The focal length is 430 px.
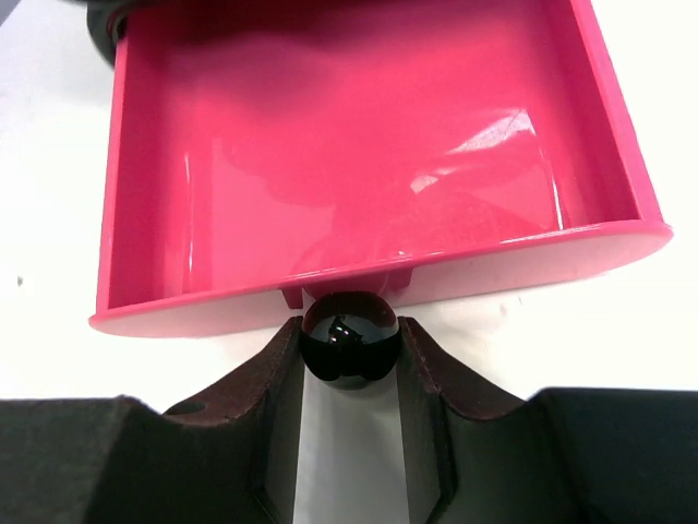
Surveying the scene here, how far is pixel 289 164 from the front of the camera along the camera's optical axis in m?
0.18

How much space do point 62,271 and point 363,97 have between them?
0.17 m

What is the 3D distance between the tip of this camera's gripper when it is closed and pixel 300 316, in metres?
0.02

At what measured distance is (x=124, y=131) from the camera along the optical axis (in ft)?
0.54

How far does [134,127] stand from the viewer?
17.0 centimetres

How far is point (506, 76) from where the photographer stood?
16.8cm

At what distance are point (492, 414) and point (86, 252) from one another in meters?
0.22

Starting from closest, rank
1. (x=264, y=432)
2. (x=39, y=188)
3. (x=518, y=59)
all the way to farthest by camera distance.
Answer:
1. (x=264, y=432)
2. (x=518, y=59)
3. (x=39, y=188)

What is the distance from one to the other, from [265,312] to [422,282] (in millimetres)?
56

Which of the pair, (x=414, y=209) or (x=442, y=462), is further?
(x=414, y=209)

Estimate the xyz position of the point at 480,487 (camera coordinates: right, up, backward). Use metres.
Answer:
(0.016, -0.028, -0.054)

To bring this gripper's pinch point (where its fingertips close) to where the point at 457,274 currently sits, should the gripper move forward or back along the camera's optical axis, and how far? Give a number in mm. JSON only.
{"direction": "back", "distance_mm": 22}

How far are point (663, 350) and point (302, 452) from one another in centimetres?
12.2

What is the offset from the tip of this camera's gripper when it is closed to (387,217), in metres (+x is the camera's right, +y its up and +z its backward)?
(0.015, 0.041, -0.017)

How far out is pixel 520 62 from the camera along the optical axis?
0.552 ft

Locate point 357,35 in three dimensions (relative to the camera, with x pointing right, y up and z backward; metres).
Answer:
(0.001, 0.104, -0.194)

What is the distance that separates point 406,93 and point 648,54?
3.66 inches

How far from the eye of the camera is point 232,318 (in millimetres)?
152

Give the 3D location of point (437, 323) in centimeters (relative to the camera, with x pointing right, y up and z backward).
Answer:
(3.0, -2.1, -15.3)

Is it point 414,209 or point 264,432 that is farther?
point 414,209

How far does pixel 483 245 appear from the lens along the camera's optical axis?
0.11m

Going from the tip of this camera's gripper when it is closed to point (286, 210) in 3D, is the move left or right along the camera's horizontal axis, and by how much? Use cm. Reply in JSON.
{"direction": "left", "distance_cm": 2.6}

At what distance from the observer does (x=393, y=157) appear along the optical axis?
17.2 centimetres

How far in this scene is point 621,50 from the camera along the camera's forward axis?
6.54 inches

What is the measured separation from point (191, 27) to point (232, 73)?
31 millimetres

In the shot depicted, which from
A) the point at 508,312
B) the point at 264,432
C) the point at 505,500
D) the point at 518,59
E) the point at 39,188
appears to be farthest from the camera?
the point at 39,188
